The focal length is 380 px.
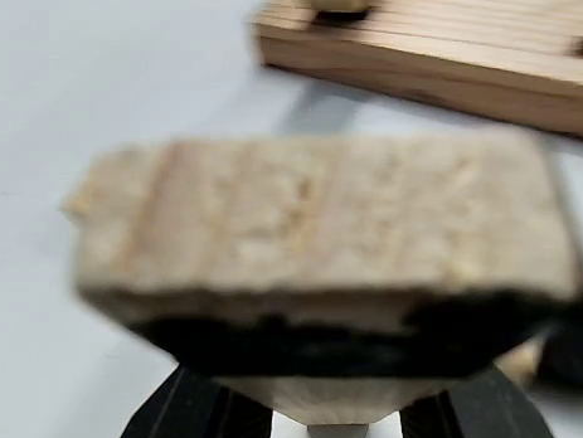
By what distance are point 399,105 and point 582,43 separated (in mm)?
86

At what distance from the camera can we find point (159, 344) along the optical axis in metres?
0.04

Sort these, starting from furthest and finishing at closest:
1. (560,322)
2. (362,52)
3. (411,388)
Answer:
(362,52) → (411,388) → (560,322)

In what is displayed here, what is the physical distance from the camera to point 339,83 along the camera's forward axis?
0.752 ft

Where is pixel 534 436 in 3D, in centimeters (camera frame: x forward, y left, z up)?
(5.0, -3.6, -3.2)

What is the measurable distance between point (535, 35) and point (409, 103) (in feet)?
0.21

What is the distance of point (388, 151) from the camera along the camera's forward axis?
3.5 centimetres

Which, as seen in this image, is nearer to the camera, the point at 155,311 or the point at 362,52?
the point at 155,311

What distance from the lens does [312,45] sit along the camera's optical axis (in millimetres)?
221

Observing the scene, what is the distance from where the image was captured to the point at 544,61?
0.18 m

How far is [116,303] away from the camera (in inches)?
1.29

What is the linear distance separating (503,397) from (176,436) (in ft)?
0.17

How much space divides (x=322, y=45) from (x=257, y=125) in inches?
2.12

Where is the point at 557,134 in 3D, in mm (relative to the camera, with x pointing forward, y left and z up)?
(183, -128, 41)

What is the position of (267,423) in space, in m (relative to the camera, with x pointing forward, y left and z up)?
(0.080, 0.005, -0.045)

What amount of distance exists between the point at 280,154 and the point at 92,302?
0.02 m

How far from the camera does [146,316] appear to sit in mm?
34

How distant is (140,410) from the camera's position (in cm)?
6.0

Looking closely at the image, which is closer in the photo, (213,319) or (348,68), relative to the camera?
(213,319)

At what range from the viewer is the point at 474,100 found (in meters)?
0.19

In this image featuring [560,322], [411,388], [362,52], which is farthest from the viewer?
[362,52]

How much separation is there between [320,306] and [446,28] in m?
0.22
